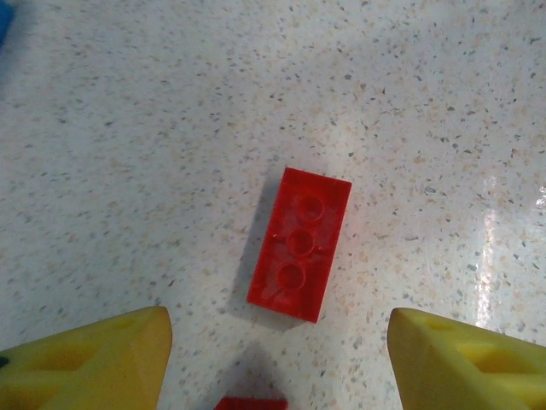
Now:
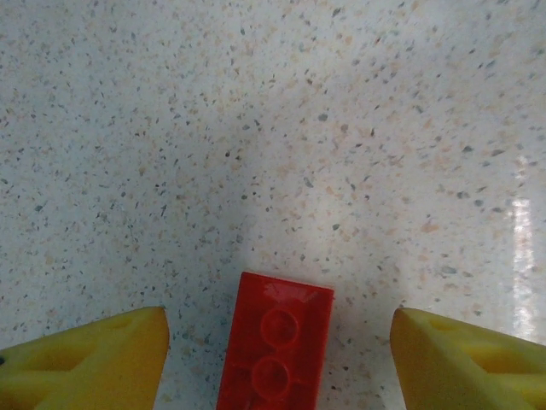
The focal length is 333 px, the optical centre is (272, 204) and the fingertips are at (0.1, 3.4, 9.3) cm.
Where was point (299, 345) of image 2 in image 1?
[322, 221]
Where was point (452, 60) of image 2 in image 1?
[445, 47]
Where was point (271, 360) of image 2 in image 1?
[302, 230]
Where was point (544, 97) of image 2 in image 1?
[506, 79]
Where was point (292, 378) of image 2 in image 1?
[316, 244]
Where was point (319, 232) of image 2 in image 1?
[338, 157]
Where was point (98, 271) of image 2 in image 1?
[157, 174]
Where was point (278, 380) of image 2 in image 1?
[305, 245]
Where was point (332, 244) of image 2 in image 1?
[347, 166]
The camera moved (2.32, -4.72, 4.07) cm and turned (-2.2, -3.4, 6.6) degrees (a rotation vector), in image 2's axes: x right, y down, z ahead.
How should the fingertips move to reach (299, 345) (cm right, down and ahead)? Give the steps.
Same point in image 1: (322, 221)
Lens distortion: small
With the camera's turn undone = (322, 221) rotated by (2.2, 3.4, -6.6) degrees = (343, 201)
Shift in y = 201 - 345 = -144 px
Pixels from centre = 201 - 204 = -3 px
Depth = (focal length · move down - pixels from centre · move ahead) / shift = (333 · (-4.72) - (-3) · 4.07) / (-144) = (-1571.76 - (-12.21)) / (-144) = -1559.55 / (-144) = 10.8 cm
Right of the camera = (x - centre x) · depth / focal length = (299 - 272) · 10.8 / 333 = 0.9 cm
Down from the camera = (y - centre y) · depth / focal length = (345 - 204) · 10.8 / 333 = 4.6 cm
From the fingertips = (right, down, depth) - fingertips = (0.9, 4.6, 10.8) - (0.1, 3.4, 9.3) = (0.8, 1.2, 1.5) cm
Would closing now pinch that exact spot? maybe
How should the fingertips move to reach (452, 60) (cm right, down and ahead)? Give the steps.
Same point in image 1: (445, 47)
Lens distortion: small
With the camera's turn undone = (445, 47) rotated by (2.2, 3.4, -6.6) degrees = (454, 4)
Shift in y = 4 - 60 = -56 px
Pixels from centre = 4 - 204 = -200 px
Depth = (focal length · move down - pixels from centre · move ahead) / shift = (333 · (-4.72) - (-200) · 4.07) / (-56) = (-1571.76 - (-814)) / (-56) = -757.76 / (-56) = 13.5 cm
Right of the camera = (x - centre x) · depth / focal length = (452 - 272) · 13.5 / 333 = 7.3 cm
Down from the camera = (y - centre y) · depth / focal length = (60 - 204) · 13.5 / 333 = -5.8 cm
From the fingertips = (right, down, depth) - fingertips = (7.3, -5.8, 13.5) - (0.1, 3.4, 9.3) = (7.2, -9.2, 4.2) cm
Would closing now pinch that exact spot? no
